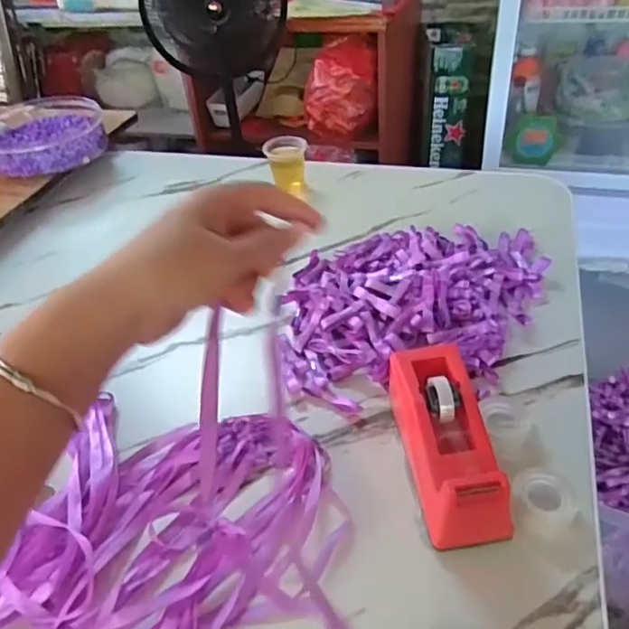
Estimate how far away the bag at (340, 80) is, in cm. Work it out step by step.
Edge pixels: (341, 37), (341, 136)
Real size ≈ 28.2 cm
Size in pixels = 136 - 37 = 99 px
Focal length ≈ 570 px
Distance from the camera = focal length · real size / size in pixels = 570 · 28.2 / 99 = 162.4 cm
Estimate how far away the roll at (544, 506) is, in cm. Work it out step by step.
Edge pixels: (544, 471), (544, 536)
Real size ≈ 4.9 cm
Size in pixels = 536 - 471 = 65 px
Distance from the camera = focal length · real size / size in pixels = 570 · 4.9 / 65 = 43.0 cm
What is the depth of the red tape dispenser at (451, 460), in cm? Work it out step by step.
Edge pixels: (422, 348), (478, 544)
Real size ≈ 16.1 cm
Size in pixels = √((478 - 422)² + (544 - 348)²) = 204 px
Distance from the camera = focal length · real size / size in pixels = 570 · 16.1 / 204 = 45.0 cm
